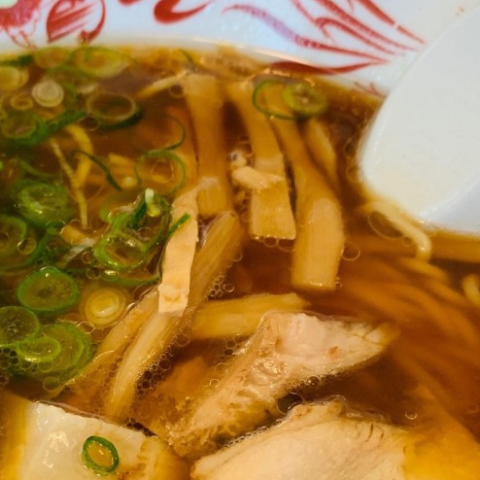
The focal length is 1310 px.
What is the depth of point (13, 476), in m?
0.24
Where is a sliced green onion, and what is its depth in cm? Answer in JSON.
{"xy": [289, 98], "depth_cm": 31.2}
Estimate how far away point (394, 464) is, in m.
0.24
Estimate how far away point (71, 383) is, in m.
0.26
